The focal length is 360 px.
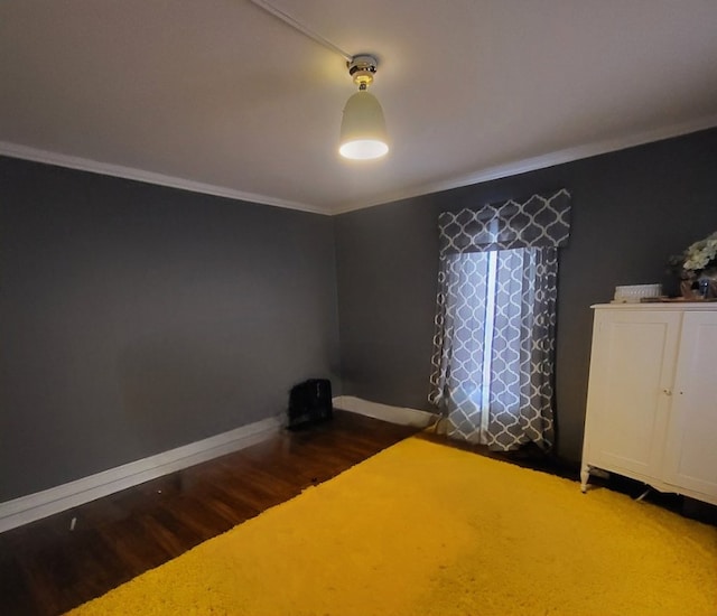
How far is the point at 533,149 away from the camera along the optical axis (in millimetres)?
2381

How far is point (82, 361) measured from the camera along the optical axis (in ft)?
7.65

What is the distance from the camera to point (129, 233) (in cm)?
253

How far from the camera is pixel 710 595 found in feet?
4.76

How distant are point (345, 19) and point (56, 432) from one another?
273 centimetres

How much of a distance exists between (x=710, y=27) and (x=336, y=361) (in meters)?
3.47

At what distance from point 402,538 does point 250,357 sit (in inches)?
78.0

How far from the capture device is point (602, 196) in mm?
2342

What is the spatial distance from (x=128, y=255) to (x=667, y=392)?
3.38 meters

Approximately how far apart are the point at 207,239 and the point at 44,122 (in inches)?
48.4

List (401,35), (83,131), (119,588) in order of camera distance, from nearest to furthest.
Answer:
(401,35), (119,588), (83,131)

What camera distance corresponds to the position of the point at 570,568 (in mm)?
1616

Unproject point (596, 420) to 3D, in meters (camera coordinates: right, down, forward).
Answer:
(1.42, 0.67, 2.14)

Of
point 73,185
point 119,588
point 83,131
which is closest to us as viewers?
point 119,588

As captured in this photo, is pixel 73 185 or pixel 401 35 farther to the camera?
pixel 73 185

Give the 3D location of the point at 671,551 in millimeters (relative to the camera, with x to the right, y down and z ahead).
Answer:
(1472, 1146, 1688)

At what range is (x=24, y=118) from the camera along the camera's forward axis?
5.83 ft

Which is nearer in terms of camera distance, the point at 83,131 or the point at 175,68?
the point at 175,68

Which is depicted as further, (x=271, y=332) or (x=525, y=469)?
(x=271, y=332)

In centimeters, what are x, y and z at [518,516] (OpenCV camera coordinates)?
(88, 116, 199)

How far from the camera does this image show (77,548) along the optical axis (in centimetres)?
188

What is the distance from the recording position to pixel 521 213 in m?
2.65

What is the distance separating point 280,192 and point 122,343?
1729 mm
